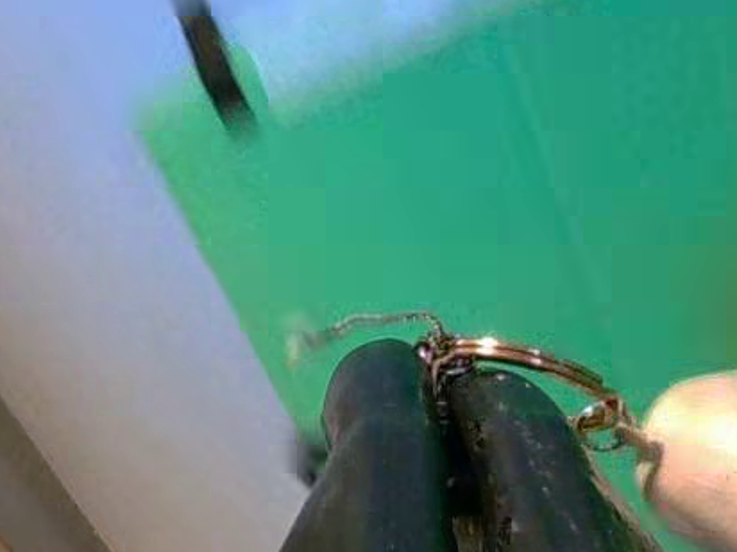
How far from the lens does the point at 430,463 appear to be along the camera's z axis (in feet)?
0.220

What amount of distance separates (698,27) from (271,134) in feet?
0.396

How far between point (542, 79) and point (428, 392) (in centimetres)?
8.0

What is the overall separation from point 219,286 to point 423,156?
0.131m

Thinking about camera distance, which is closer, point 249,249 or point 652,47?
point 652,47

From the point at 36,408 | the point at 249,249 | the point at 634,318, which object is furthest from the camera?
the point at 36,408

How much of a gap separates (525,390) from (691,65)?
7.1 centimetres

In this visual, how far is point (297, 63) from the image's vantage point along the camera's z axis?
7.29 inches

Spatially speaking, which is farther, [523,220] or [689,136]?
[523,220]

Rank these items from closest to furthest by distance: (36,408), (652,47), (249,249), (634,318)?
(652,47) < (634,318) < (249,249) < (36,408)

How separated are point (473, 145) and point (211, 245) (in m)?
0.133

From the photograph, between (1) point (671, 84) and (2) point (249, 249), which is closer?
(1) point (671, 84)

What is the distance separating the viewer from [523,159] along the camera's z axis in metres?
0.151

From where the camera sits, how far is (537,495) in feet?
0.205

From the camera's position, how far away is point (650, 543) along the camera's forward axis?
0.063 m

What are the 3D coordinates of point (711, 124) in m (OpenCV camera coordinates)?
(0.057, -0.025, 0.122)

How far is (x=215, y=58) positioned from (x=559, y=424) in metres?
0.167

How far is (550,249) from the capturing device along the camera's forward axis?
15.6 centimetres

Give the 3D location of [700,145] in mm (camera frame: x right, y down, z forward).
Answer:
(57, -22, 124)

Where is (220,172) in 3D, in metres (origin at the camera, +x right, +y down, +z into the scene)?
(-0.047, -0.033, 0.234)

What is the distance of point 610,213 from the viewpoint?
14.2 cm

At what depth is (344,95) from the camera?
178 mm

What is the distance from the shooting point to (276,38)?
0.186 meters
